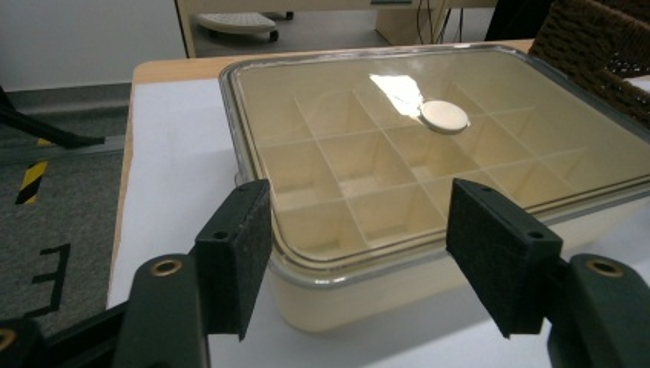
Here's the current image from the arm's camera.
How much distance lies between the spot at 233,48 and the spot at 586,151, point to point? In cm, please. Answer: 177.0
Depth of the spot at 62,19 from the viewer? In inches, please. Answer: 43.2
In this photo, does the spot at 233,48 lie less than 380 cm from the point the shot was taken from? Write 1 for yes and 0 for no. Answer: 1
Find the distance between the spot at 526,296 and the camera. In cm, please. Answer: 7.1
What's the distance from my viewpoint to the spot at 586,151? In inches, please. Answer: 11.3
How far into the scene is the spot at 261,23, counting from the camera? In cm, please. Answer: 176.6
